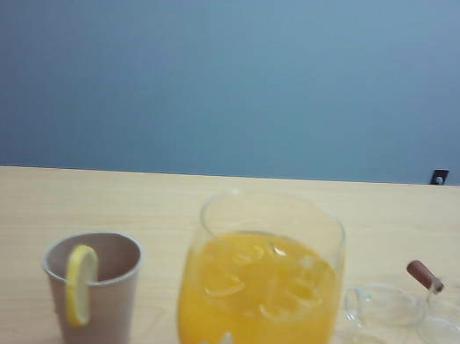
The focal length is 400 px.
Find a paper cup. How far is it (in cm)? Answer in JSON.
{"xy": [94, 297], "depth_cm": 28.7}
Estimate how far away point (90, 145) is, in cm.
164.3
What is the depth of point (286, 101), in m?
1.775
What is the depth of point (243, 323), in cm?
16.0
